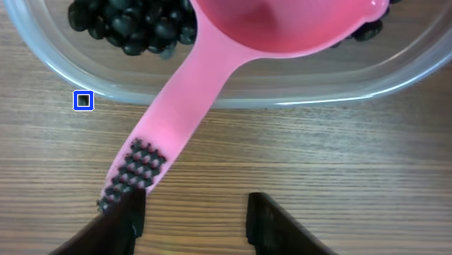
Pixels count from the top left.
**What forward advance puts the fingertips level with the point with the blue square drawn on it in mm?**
100 mm in the pointing direction.

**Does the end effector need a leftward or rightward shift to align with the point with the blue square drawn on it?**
Going by the photo, left.

